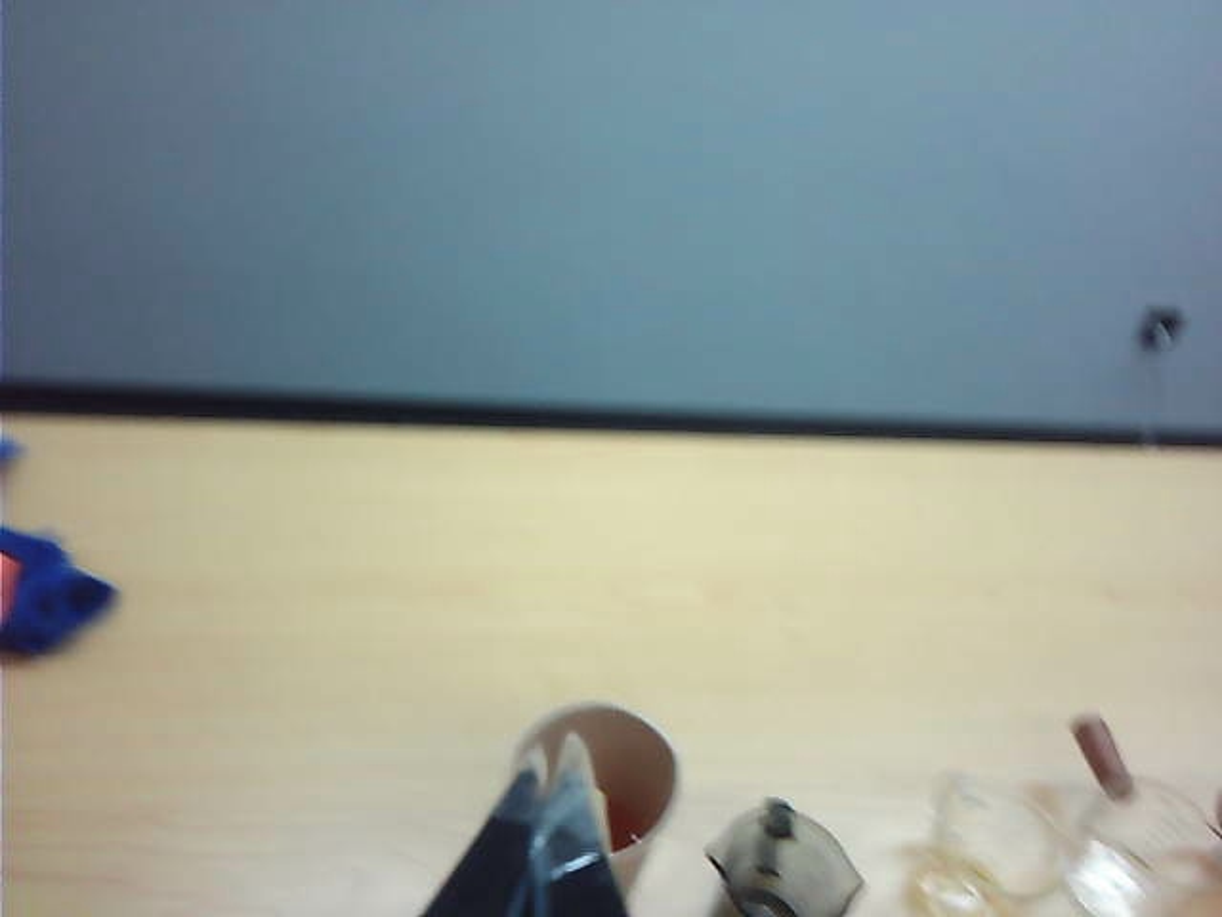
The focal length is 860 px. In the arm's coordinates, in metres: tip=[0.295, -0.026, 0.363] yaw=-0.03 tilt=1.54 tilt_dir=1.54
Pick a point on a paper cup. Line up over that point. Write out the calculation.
Paper cup: at (634, 765)
Where the gripper would land: below the image
Offset right in the image ≈ 0.028 m
Offset up in the image ≈ 0.212 m
Image right, in the arm's axes = (cos(yaw), sin(yaw)) = (cos(-0.03), sin(-0.03)) = (1.000, -0.030)
Image up, in the arm's axes = (-sin(yaw), cos(yaw)) = (0.030, 1.000)
Move = offset right × image right + offset up × image up = 0.028 × (1.000, -0.030) + 0.212 × (0.030, 1.000) = (0.034, 0.211) m
New position = tip + move = (0.295, -0.026) + (0.034, 0.211) = (0.329, 0.185) m
Length of the move = √(0.034² + 0.211²) = 0.214 m
Lined up before the move (within 0.02 m)? 0.214 ≥ 0.02, so no
